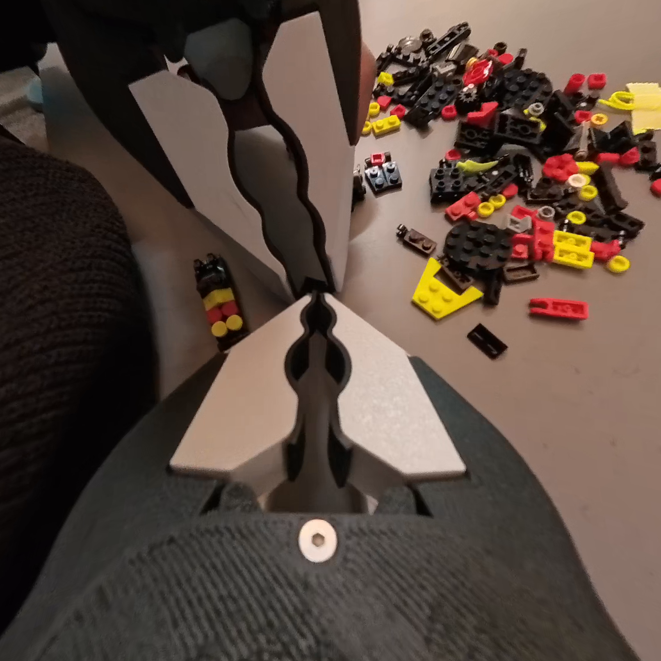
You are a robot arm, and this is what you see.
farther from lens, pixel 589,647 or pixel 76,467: pixel 76,467
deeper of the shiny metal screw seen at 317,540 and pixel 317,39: pixel 317,39
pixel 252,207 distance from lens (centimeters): 12.2
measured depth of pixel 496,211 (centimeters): 17.0
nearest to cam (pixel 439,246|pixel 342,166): pixel 342,166
